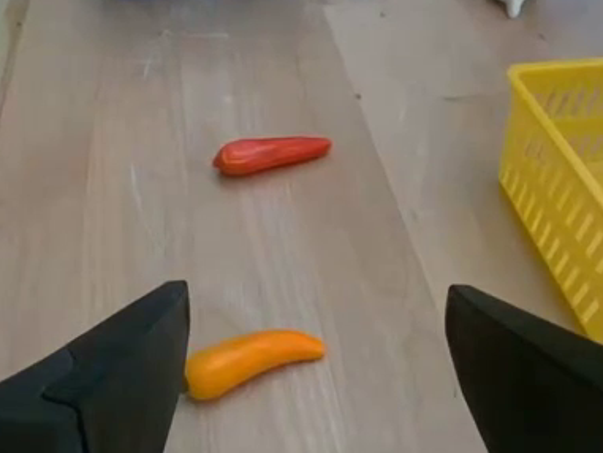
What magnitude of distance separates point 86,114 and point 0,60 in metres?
0.073

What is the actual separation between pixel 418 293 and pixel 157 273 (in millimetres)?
106

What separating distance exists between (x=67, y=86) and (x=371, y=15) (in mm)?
192

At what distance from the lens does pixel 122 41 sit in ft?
0.973

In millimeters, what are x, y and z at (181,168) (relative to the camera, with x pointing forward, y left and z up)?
(240, 57, 27)

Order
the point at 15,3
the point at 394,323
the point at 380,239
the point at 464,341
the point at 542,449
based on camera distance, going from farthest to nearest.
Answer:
the point at 15,3
the point at 380,239
the point at 394,323
the point at 464,341
the point at 542,449

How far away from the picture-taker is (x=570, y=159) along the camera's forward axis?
7.15 inches

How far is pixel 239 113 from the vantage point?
26.6cm

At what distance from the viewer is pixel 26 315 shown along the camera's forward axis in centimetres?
19.0

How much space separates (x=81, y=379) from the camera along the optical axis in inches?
2.50

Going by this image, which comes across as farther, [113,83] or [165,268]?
[113,83]

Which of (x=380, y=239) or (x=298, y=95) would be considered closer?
(x=380, y=239)

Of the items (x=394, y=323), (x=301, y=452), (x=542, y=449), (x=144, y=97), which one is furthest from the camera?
(x=144, y=97)

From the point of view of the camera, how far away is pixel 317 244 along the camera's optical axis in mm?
221

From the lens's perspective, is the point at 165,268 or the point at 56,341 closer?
the point at 56,341

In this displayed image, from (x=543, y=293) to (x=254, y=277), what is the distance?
0.118m

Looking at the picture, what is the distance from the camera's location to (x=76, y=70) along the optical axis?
27.8 cm

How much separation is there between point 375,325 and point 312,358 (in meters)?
0.029

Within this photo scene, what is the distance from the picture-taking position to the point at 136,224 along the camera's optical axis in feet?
0.721

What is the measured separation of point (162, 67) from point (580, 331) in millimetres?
242

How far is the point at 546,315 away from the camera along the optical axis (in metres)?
0.208

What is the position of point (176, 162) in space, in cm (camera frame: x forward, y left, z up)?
(24.3, 6.0, 3.1)

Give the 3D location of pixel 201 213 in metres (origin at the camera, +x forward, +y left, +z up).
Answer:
(0.226, 0.044, 0.006)
